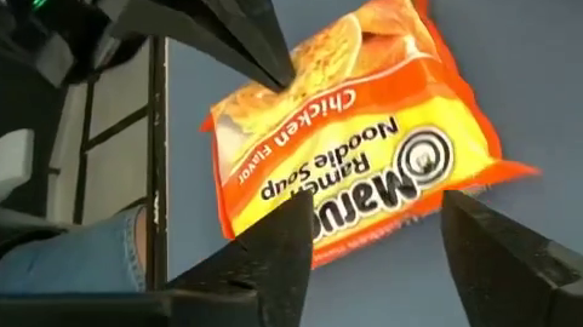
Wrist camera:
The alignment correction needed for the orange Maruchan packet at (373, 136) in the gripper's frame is 0.000 metres to the left and 0.003 metres up.
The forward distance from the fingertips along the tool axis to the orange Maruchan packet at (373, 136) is 0.054 metres.
